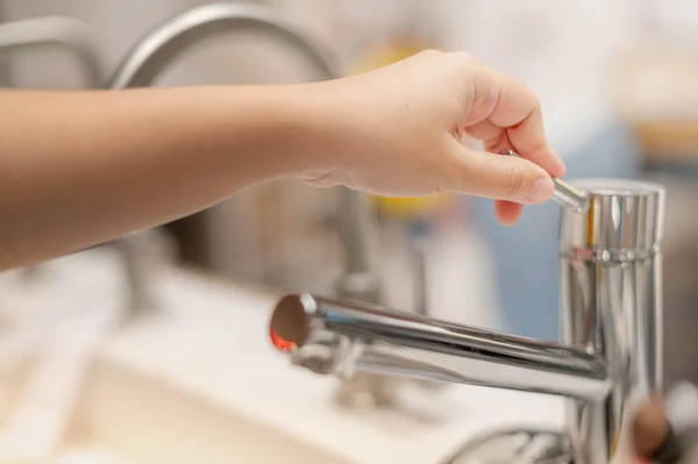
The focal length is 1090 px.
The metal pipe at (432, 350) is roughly 29 millimeters across.
